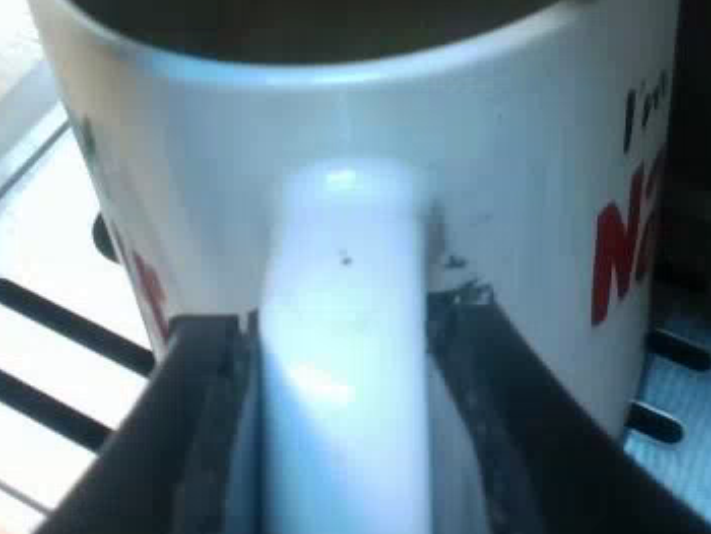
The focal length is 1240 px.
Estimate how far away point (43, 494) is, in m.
0.20
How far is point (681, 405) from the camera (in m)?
0.21
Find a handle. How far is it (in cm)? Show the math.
Pixel: (344, 295)
Endpoints: (262, 372), (424, 369)
Size in the image = sqrt((424 - 262)^2 + (372 - 369)^2) = 162 px
Real size ≈ 1.4 cm
Distance = focal length * real size / size in the image = 1240 * 1.4 / 162 = 10.7 cm
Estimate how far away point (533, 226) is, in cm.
15.4
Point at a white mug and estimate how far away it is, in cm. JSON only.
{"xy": [340, 135], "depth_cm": 13.6}
